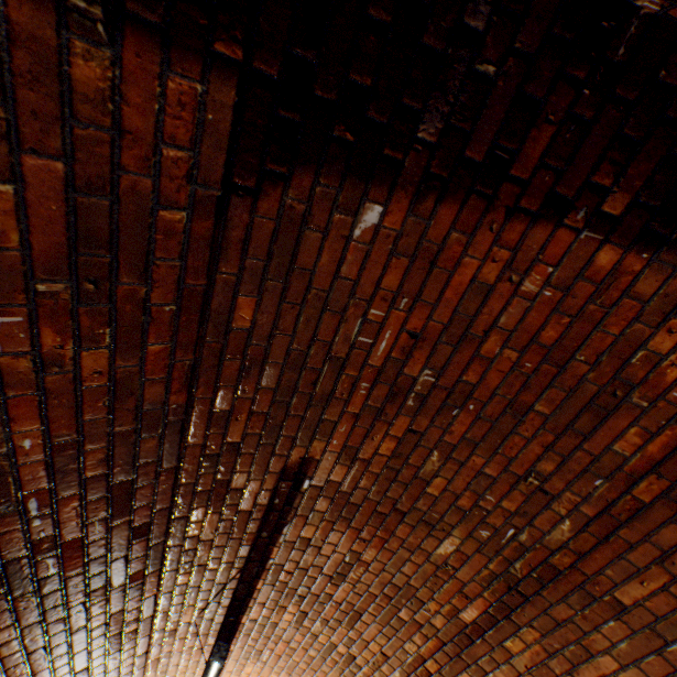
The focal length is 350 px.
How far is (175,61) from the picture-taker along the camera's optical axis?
803 millimetres

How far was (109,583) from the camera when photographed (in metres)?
1.89

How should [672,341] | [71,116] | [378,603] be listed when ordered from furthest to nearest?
1. [378,603]
2. [672,341]
3. [71,116]

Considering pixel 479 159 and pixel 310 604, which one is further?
pixel 310 604

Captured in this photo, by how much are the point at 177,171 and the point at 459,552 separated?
2.50 meters

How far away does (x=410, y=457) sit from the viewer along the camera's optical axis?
2.00 metres

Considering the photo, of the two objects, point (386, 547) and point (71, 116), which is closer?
point (71, 116)

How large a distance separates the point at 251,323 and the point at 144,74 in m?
0.86

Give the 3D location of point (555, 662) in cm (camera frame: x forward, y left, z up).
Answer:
(209, -128, -190)

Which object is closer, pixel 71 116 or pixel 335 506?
pixel 71 116

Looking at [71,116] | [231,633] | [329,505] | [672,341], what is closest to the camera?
[71,116]

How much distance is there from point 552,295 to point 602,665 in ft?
6.80

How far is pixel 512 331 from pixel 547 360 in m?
0.21

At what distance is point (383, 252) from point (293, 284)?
0.38 metres

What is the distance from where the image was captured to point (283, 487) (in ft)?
7.02

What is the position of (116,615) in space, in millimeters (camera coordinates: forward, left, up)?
(2124, 1341, -1672)

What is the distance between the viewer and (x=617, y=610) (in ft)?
6.01

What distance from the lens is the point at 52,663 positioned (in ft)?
6.69

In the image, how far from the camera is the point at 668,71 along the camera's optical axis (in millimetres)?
1105

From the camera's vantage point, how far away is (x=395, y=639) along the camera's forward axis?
2.78 metres

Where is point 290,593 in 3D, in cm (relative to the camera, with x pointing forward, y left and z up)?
(285, 39, -206)

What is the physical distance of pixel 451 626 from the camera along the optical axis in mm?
2470

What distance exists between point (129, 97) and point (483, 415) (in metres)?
1.83
